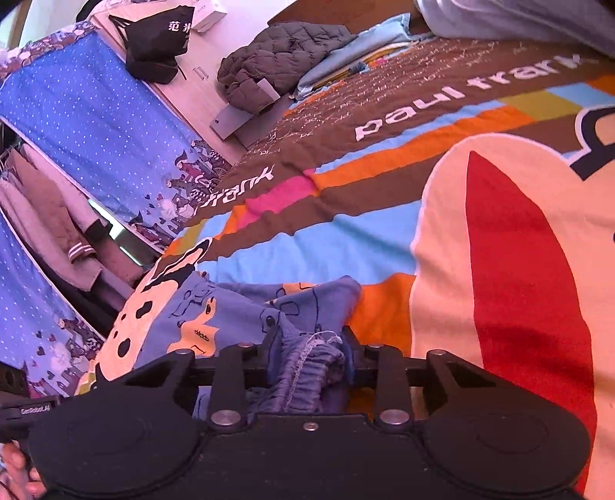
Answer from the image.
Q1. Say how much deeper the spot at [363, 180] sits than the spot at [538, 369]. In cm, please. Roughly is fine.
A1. 20 centimeters, approximately.

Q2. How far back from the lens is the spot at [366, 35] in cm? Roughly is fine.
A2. It's 103 centimeters away.

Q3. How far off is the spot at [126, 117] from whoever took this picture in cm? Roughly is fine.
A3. The depth is 90 centimeters.

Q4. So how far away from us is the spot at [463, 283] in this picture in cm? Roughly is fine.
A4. About 13 centimeters from the camera.

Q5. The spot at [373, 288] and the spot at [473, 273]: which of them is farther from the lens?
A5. The spot at [373, 288] lies farther out.

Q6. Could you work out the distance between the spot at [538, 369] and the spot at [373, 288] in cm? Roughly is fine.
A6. Looks like 11 centimeters.

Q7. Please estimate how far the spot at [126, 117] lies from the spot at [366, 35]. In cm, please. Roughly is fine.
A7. Close to 115 centimeters.

